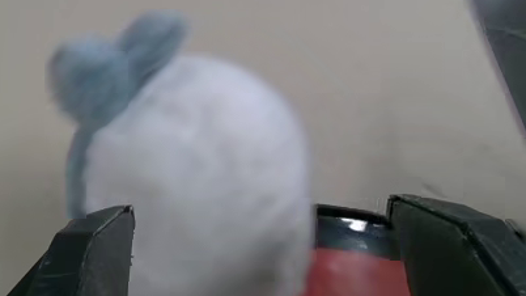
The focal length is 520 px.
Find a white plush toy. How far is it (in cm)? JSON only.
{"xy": [183, 139], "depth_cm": 12.8}
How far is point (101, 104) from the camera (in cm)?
12.6
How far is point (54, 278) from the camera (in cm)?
7.1
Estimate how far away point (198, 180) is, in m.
0.13
